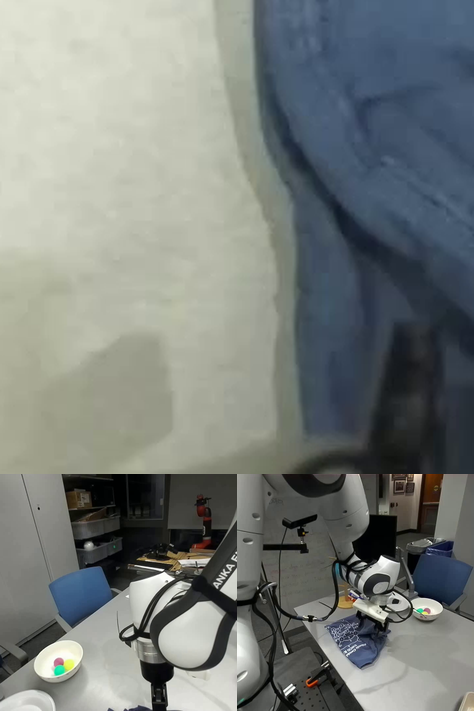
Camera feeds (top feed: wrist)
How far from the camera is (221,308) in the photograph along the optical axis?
25.5 cm

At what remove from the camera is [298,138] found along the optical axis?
0.750 feet

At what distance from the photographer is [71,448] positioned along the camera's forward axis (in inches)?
10.31

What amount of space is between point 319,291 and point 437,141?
3.8 cm

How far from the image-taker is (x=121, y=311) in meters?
0.255

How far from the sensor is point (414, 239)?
9.05 inches

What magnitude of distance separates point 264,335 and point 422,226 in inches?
1.82

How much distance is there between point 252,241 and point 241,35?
42mm

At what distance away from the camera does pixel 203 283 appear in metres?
0.254

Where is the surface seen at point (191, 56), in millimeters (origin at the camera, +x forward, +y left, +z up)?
(244, 8, 36)

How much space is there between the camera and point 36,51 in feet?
0.801

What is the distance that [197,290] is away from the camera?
25.4 cm

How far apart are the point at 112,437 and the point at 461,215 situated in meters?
0.088

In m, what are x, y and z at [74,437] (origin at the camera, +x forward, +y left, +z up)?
(0.261, 0.032, -0.041)

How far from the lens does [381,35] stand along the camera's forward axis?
22.7cm

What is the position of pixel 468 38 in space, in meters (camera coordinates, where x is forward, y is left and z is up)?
(0.227, -0.044, 0.038)
